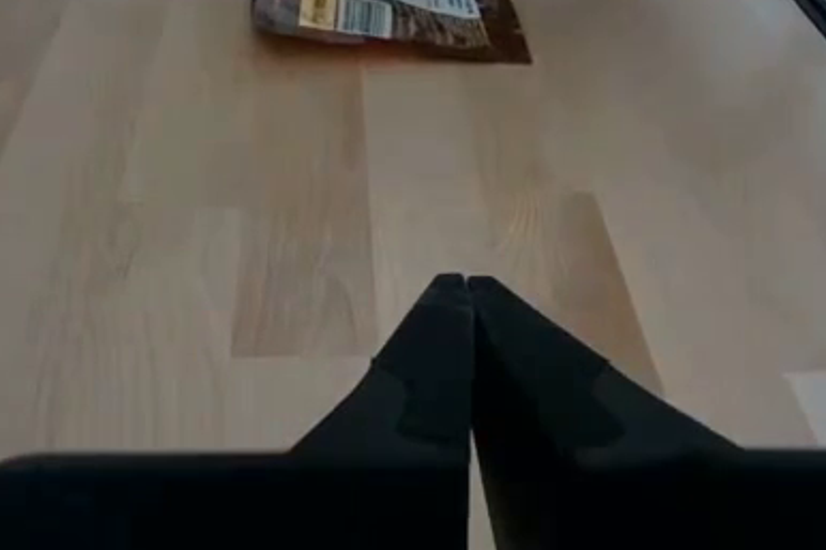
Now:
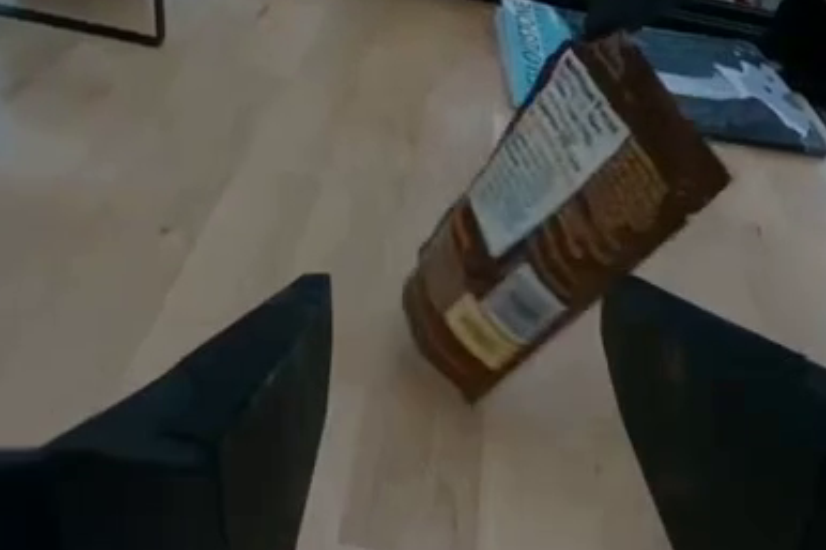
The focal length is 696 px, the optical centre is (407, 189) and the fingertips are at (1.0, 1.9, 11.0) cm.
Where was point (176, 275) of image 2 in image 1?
[8, 132]
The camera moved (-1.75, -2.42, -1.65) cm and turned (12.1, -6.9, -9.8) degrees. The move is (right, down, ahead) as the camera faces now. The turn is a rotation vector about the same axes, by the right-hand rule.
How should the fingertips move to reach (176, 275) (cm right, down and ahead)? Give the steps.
In image 1: (8, 132)
Lens distortion: small
Without the rotation = (8, 132) rotated by (-12.1, 6.9, 9.8) degrees = (116, 222)
Shift in x = 116 − 176 = -60 px
Pixels from centre = 116 − 407 = -291 px
Depth = (focal length × move right − pixels from centre × move ahead) ÷ shift = (696 × (-1.75) − (-291) × (-1.65)) ÷ (-60) = (-1218 − 480.15) ÷ (-60) = -1698.15 ÷ (-60) = 28.3 cm
Right of the camera = (x − centre x) × depth ÷ focal length = (176 − 407) × 28.3 ÷ 696 = -9.4 cm
Down from the camera = (y − centre y) × depth ÷ focal length = (275 − 189) × 28.3 ÷ 696 = 3.5 cm
From the fingertips = (right, down, depth) − fingertips = (-9.4, 3.5, 28.3) − (1.0, 1.9, 11.0) = (-10.4, 1.6, 17.3) cm
Would closing now pinch that exact spot? no
